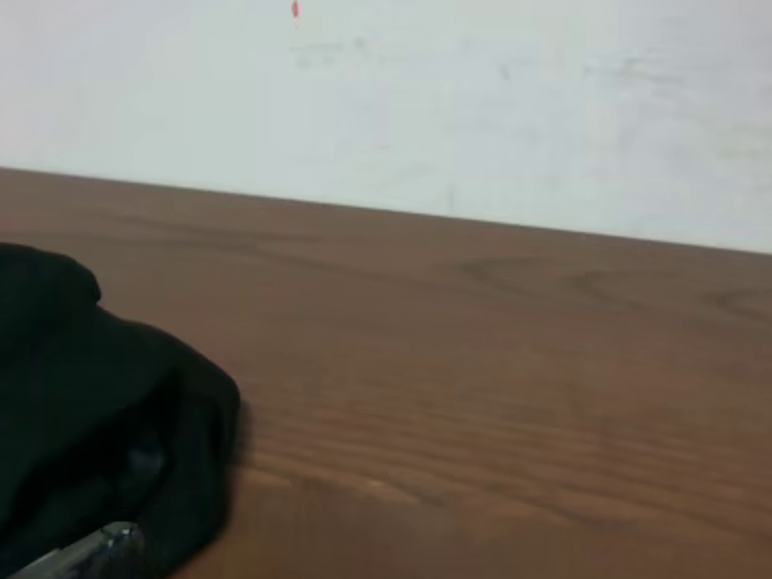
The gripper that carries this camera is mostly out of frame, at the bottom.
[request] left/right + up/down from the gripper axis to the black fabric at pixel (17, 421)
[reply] Left: 5.6 inches, down: 2.0 inches.
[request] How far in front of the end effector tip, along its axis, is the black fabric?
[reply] 4.1 inches.
